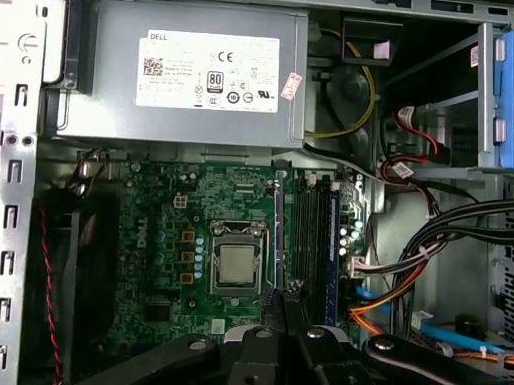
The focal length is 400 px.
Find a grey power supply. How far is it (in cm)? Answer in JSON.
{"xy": [191, 72], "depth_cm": 21.9}
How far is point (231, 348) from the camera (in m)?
0.113
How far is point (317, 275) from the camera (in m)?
0.357
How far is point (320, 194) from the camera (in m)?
0.362
